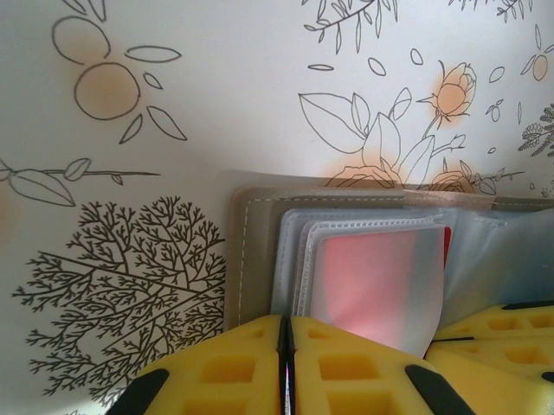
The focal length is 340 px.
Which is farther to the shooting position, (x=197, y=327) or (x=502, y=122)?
(x=502, y=122)

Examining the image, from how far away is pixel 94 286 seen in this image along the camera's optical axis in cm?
7.8

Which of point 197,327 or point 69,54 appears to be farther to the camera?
point 197,327

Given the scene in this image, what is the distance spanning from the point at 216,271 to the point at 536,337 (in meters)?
0.106

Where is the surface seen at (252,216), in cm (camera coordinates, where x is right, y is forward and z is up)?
(-0.7, 9.0, -0.2)

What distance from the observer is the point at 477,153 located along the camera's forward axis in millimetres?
125

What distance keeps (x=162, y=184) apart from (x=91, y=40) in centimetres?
3.2

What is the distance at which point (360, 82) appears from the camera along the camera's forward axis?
0.096 meters

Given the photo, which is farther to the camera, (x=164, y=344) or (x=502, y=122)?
(x=502, y=122)

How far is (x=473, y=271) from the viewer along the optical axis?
0.127m

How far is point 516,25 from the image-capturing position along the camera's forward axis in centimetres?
11.8

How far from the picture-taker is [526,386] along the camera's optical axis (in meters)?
0.091

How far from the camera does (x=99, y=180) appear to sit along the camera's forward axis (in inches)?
2.88

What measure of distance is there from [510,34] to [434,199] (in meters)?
0.064

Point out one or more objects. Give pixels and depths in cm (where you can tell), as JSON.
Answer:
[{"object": "clear plastic sleeve", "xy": [346, 233]}, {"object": "thin red plastic card", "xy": [372, 277], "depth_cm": 10.3}]

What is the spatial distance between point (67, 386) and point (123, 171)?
5.4 cm

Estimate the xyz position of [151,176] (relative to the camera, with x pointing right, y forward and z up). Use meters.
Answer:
(-0.030, 0.078, 0.007)

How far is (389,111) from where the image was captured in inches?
4.04
